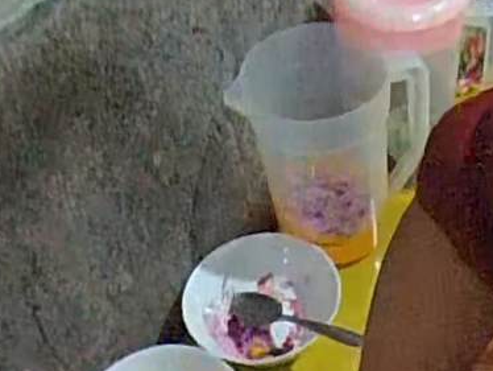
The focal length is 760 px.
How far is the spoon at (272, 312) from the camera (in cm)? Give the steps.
Edges: (229, 310), (362, 335)
Physical size across the view ≈ 12.7 cm
Size in the image = √((362 - 229)² + (335 - 310)²) = 135 px
Distance from the camera = focal length · physical size / size in the image = 760 · 12.7 / 135 = 71.5 cm
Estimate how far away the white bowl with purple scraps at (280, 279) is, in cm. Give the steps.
Edges: (180, 301), (341, 301)
Physical size across the view ≈ 15.8 cm
Size in the image = 341 - 180 = 161 px
Distance from the camera = focal length · physical size / size in the image = 760 · 15.8 / 161 = 74.6 cm
